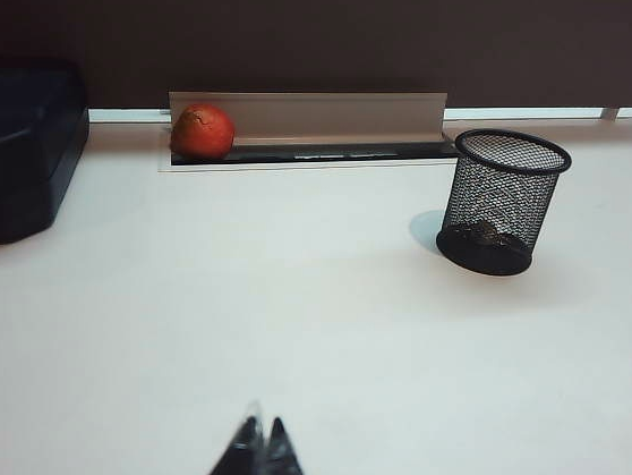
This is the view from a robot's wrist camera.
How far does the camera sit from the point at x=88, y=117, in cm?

65.8 cm from the camera.

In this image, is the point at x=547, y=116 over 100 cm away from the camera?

No.

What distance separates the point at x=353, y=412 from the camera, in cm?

Looks like 30.4 cm.

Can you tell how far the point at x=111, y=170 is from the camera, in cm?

Maybe 55.3 cm.

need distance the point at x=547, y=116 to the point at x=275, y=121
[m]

~0.449 m

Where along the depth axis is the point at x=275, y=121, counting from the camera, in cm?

Roughly 67.1 cm from the viewpoint.

